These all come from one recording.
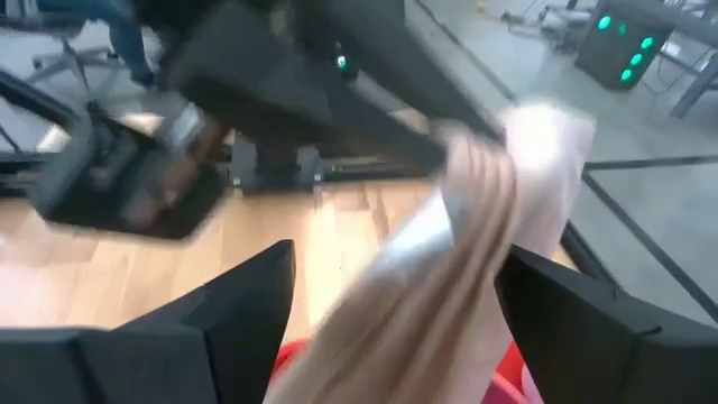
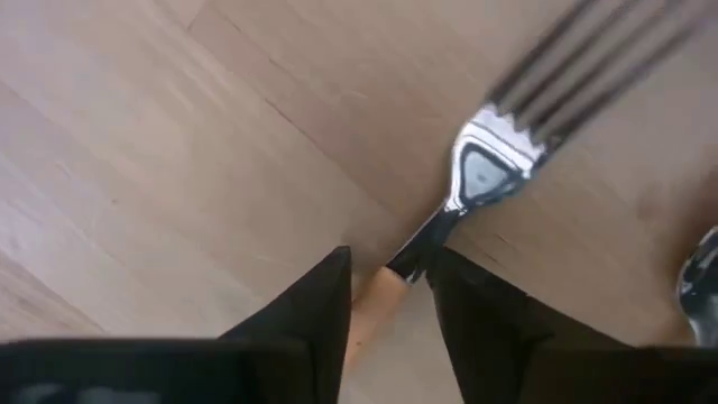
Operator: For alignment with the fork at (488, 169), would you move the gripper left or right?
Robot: Right.
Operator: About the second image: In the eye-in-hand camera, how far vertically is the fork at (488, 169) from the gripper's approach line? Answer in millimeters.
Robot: Up 31 mm.
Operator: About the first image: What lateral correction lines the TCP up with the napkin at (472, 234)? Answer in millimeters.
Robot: Right 20 mm.
